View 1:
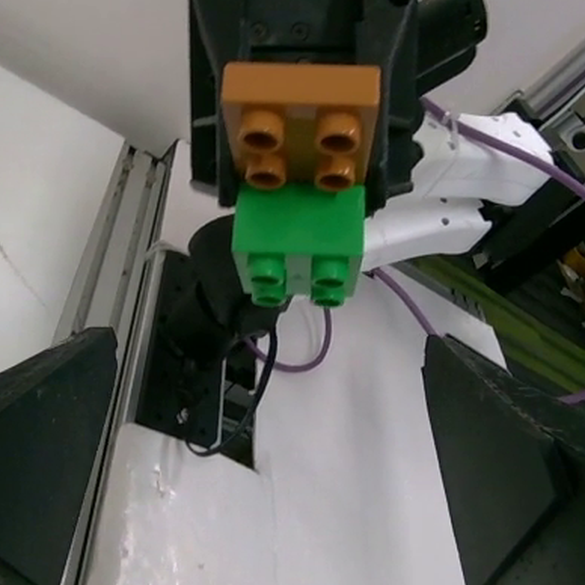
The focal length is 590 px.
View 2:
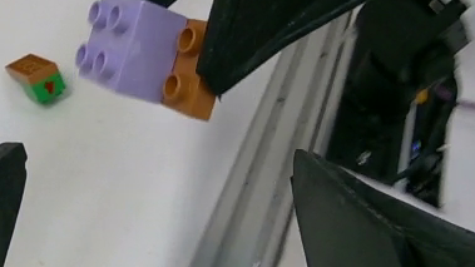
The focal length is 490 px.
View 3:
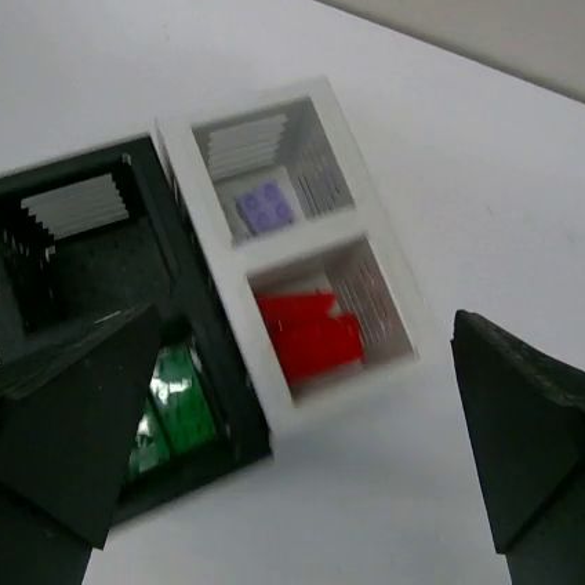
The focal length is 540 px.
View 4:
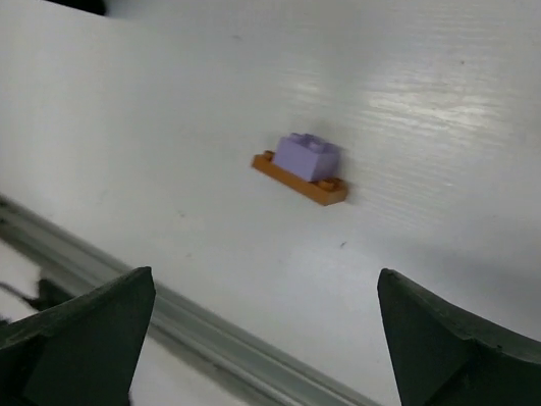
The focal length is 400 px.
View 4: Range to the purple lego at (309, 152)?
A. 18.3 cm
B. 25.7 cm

B

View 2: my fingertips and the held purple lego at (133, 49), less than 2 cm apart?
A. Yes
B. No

B

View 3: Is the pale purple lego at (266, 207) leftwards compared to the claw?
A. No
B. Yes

B

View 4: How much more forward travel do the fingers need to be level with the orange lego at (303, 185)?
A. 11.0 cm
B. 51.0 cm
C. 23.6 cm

A

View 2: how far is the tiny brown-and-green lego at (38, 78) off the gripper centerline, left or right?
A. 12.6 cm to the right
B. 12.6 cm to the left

B

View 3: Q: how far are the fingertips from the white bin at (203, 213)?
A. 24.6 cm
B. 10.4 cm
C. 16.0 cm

C

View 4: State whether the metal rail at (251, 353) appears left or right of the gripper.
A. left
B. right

A

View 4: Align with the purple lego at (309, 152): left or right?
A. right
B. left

A

